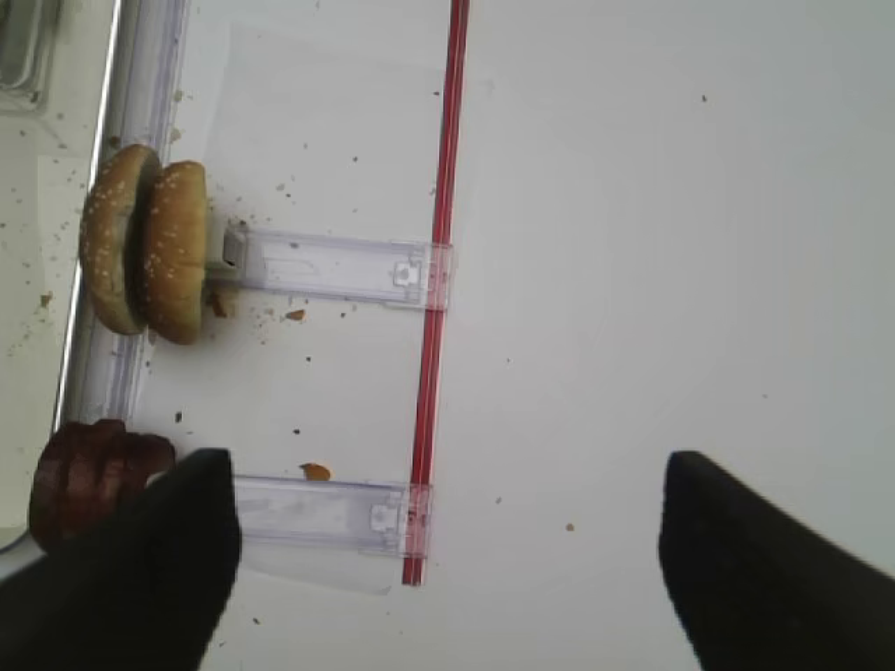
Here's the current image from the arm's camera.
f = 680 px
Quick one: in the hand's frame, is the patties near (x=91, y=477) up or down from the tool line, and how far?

10.5 cm down.

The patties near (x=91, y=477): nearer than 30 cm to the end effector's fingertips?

Yes.

